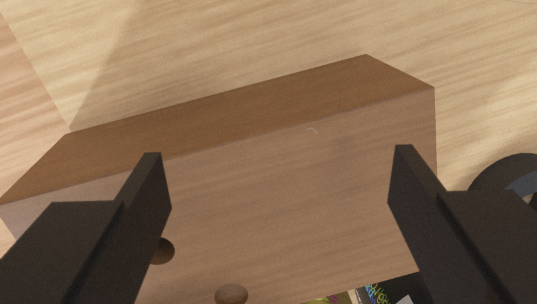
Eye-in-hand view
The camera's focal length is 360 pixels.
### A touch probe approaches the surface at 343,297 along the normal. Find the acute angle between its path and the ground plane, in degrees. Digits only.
0

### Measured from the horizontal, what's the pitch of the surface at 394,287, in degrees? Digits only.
86

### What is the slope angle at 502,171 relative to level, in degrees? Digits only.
90

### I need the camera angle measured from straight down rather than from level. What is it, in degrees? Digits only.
26

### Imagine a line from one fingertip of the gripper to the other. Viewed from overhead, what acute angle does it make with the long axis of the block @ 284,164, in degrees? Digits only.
11

